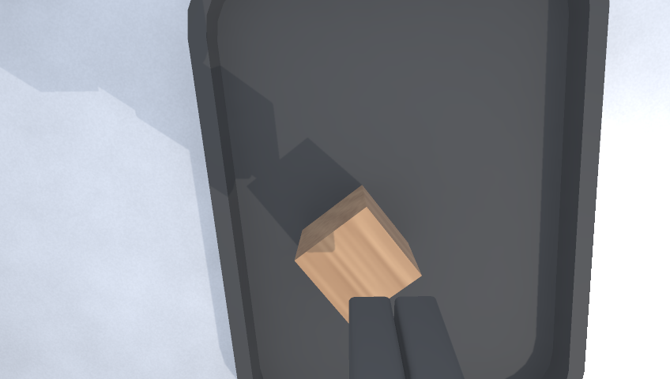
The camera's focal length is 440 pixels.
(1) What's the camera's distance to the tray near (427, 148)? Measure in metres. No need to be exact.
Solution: roughly 0.14 metres
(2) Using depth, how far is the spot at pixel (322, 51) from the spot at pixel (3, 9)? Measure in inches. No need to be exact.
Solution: roughly 4 inches
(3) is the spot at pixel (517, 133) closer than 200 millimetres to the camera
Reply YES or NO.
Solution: YES
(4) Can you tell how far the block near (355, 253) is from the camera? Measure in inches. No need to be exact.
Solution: roughly 5 inches
